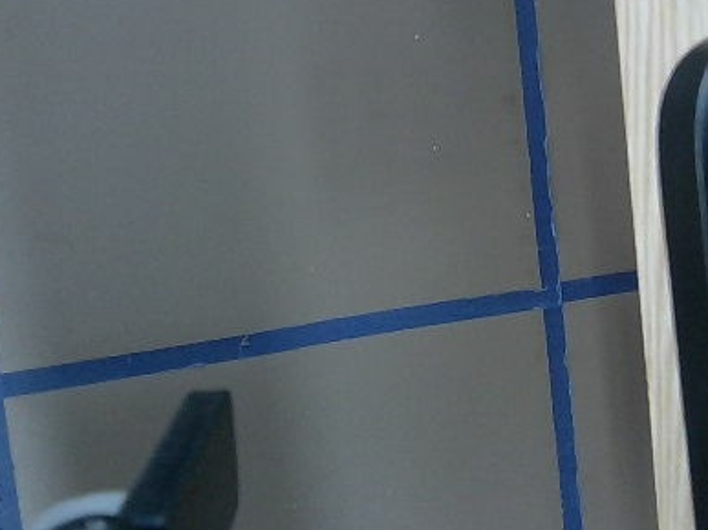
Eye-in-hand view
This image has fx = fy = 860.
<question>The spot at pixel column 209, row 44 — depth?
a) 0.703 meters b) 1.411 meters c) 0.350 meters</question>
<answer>c</answer>
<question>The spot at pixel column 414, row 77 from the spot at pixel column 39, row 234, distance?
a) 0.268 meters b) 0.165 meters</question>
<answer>b</answer>
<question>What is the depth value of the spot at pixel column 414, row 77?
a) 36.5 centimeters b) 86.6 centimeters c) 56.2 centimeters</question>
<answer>a</answer>
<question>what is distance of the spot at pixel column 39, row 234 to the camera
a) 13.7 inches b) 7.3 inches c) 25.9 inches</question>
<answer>a</answer>
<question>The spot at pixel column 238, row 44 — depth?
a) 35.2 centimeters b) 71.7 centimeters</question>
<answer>a</answer>
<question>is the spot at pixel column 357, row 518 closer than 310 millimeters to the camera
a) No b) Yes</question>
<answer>a</answer>
